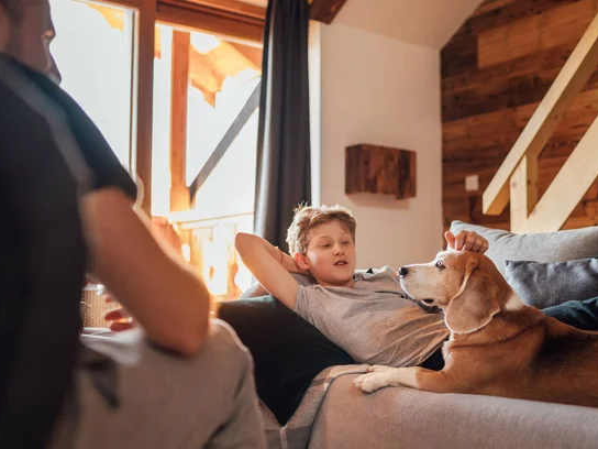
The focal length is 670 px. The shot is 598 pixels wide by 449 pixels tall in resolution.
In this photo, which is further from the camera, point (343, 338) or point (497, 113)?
point (497, 113)

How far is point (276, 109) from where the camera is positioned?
403 cm

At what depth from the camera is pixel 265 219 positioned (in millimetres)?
3919

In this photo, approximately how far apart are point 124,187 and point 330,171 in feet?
12.1

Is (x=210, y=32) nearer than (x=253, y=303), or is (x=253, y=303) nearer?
(x=253, y=303)

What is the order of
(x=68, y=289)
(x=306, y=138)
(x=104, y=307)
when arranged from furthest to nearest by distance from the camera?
(x=306, y=138) > (x=104, y=307) > (x=68, y=289)

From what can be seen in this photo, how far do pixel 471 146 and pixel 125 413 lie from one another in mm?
4304

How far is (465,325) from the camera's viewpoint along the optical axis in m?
1.71

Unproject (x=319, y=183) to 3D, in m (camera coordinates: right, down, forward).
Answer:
(0.13, -0.26, 4.26)

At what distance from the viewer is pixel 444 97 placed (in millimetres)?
4922

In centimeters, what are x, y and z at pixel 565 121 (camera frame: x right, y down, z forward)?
(165, -64, 414)

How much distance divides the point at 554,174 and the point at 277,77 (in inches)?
71.6

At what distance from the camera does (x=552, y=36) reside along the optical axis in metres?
4.24

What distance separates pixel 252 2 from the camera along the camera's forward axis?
4.25 m

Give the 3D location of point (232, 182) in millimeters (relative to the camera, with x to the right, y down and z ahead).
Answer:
(-542, -345, 5497)

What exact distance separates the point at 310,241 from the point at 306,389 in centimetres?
54

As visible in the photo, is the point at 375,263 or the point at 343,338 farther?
the point at 375,263

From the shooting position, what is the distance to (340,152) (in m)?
4.38

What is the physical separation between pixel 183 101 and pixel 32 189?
4942mm

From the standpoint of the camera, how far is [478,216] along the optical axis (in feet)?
14.9

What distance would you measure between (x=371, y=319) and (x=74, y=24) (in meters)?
3.25

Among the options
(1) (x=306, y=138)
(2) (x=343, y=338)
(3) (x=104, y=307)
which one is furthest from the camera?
(1) (x=306, y=138)

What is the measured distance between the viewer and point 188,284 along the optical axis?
69 cm
